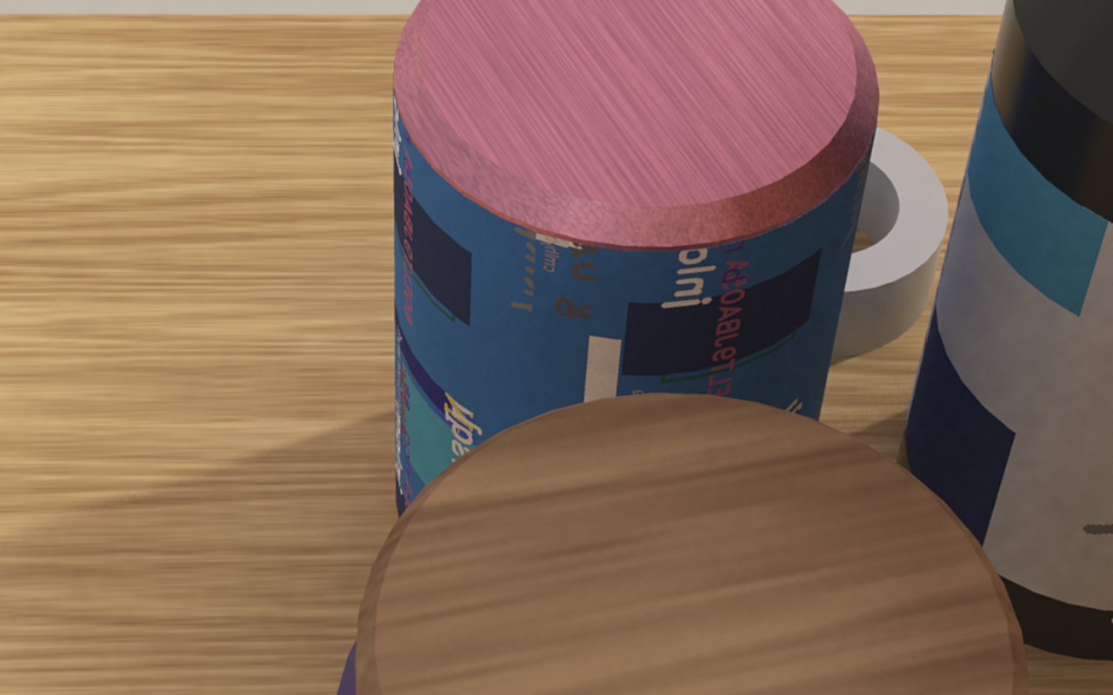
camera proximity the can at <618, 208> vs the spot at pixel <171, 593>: The can at <618, 208>
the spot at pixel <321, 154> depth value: 0.498 m
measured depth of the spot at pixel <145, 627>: 0.415 m
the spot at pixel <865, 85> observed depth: 0.356 m
